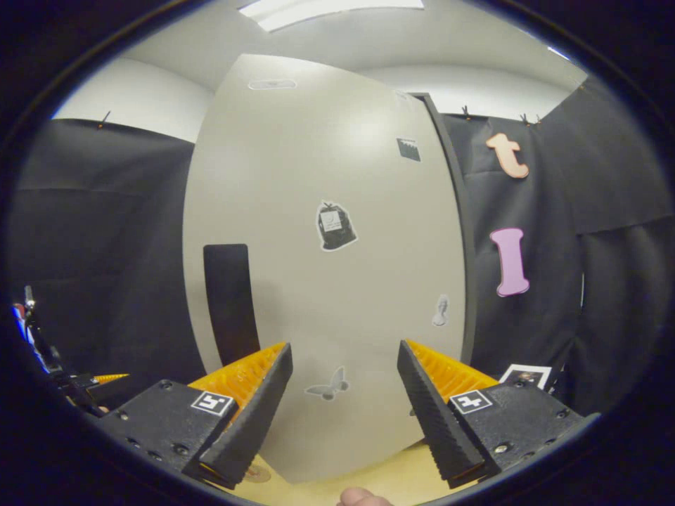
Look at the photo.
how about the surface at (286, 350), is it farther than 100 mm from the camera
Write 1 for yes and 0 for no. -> 1
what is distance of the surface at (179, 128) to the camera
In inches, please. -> 28.1
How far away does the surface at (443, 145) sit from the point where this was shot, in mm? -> 328
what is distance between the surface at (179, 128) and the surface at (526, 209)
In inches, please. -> 64.8
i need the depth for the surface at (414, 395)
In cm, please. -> 9.9
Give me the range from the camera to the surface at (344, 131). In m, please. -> 0.236
